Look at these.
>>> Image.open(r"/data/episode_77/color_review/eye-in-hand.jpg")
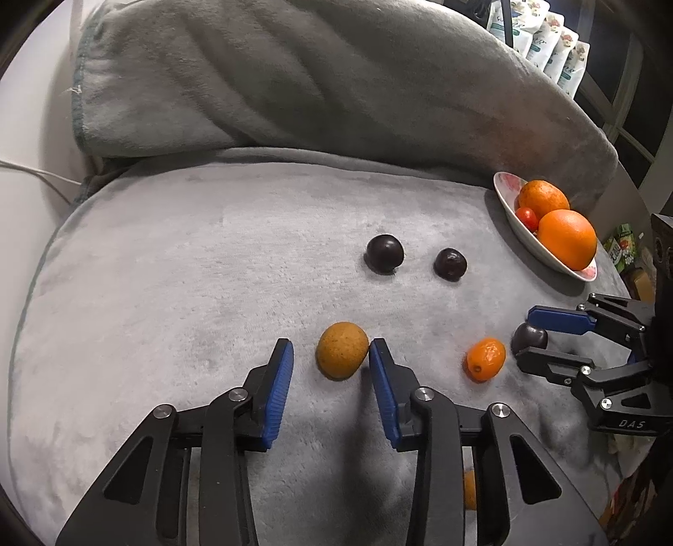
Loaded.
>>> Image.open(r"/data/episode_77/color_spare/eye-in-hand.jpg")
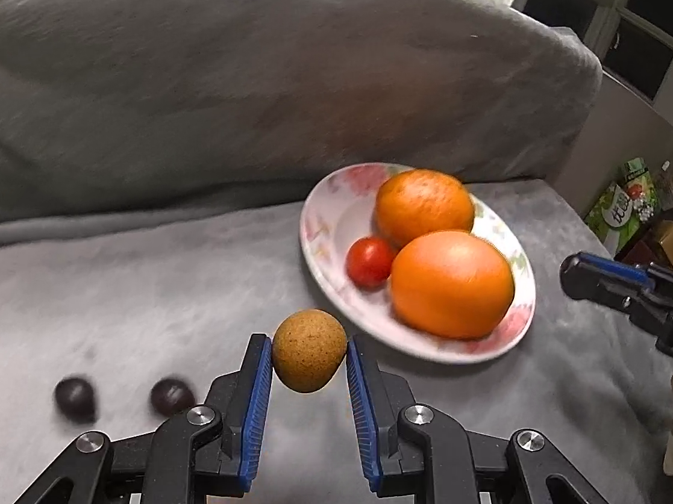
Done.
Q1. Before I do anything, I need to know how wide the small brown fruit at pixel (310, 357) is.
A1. Roughly 0.027 m.

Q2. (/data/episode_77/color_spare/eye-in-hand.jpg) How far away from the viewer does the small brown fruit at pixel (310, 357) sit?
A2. It's roughly 0.112 m from the lens.

